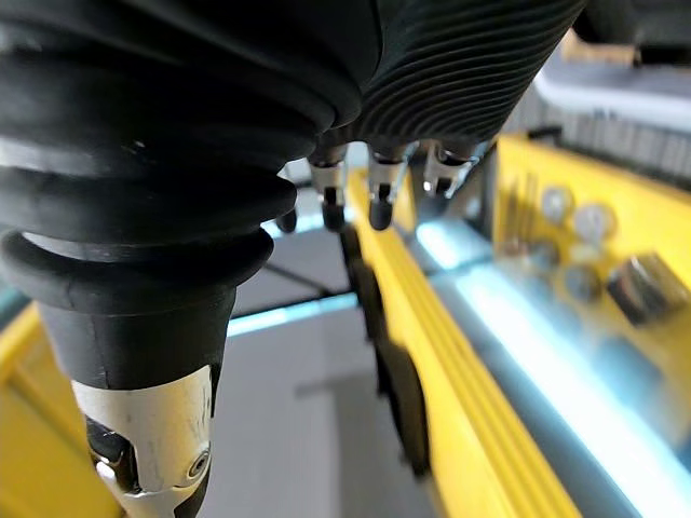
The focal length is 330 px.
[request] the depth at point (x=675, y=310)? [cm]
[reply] Around 55.4 cm.
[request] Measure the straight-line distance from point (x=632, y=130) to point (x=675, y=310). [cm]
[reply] Around 50.4 cm.
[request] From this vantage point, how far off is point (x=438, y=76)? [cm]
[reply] Around 8.2 cm.
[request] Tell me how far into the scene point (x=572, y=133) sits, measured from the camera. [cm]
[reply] Around 98.5 cm.
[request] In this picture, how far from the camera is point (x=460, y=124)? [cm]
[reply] Around 10.1 cm.
